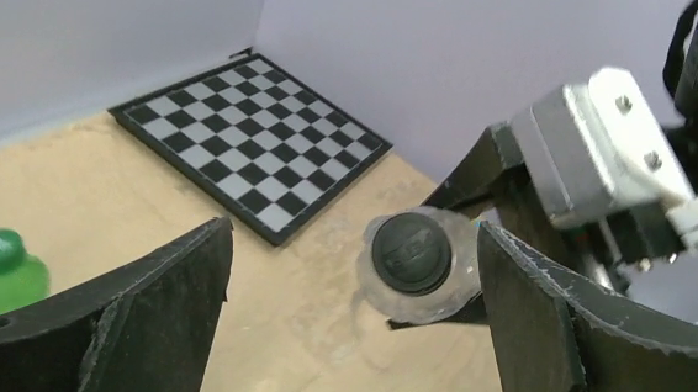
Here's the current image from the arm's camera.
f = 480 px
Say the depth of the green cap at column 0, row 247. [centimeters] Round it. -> 34
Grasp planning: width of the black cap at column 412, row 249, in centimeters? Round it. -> 3
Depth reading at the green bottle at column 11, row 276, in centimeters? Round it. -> 35
